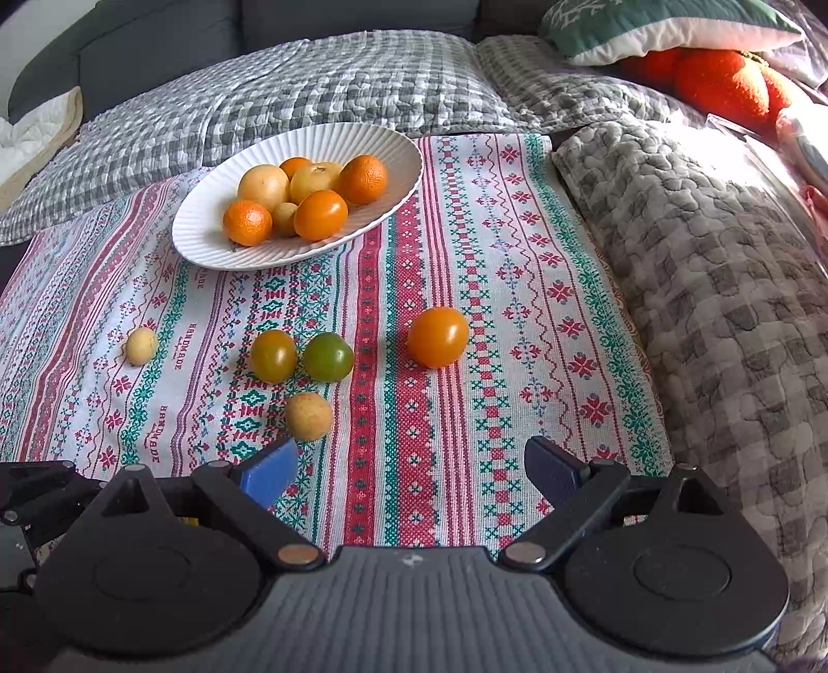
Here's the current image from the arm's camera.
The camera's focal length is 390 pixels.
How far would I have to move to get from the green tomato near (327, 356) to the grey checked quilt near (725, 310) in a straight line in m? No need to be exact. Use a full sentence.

The distance from the green tomato near (327, 356) to the grey checked quilt is 0.23 metres.

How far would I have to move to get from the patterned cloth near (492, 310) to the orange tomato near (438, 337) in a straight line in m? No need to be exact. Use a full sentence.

The distance from the patterned cloth to the orange tomato near (438, 337) is 0.05 metres.

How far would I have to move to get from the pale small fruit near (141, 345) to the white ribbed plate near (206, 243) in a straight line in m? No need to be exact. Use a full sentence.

The distance from the pale small fruit near (141, 345) to the white ribbed plate is 0.09 metres.

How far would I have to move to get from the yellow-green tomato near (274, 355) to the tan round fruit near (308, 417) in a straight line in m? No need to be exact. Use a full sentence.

The distance from the yellow-green tomato near (274, 355) to the tan round fruit near (308, 417) is 0.05 metres.

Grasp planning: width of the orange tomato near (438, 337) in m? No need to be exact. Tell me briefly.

In reality, the orange tomato near (438, 337) is 0.03 metres wide.

